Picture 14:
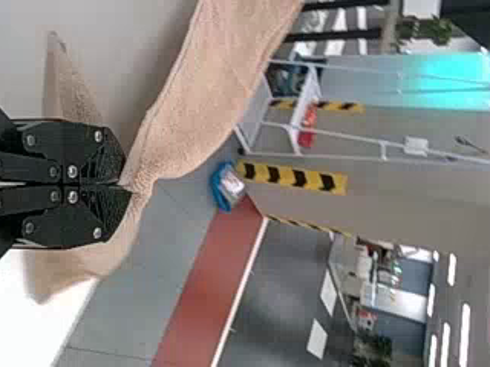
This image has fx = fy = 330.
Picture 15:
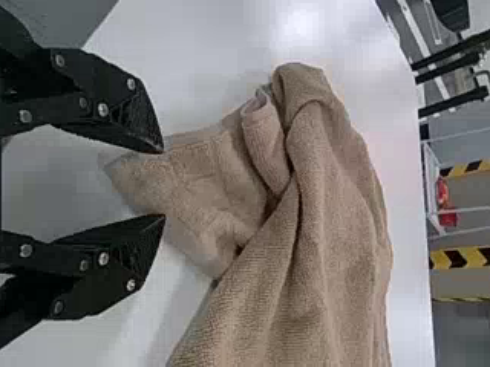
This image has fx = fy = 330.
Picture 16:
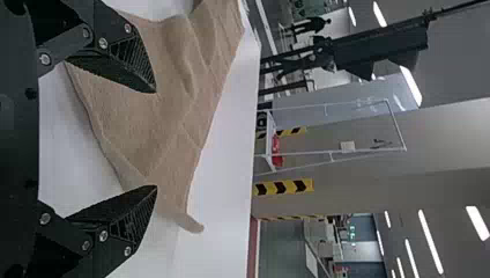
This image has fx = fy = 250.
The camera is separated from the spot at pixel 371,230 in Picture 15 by 0.3 m.
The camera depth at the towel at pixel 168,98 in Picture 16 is 0.4 m.
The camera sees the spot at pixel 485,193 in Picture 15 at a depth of 2.0 m.
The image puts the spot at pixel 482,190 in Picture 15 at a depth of 2.0 m.
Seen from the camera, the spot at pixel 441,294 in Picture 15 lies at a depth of 2.4 m.
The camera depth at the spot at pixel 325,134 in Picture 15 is 0.3 m.
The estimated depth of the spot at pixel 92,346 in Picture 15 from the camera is 0.2 m.
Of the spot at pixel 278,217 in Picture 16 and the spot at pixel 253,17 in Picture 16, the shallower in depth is the spot at pixel 278,217 in Picture 16.
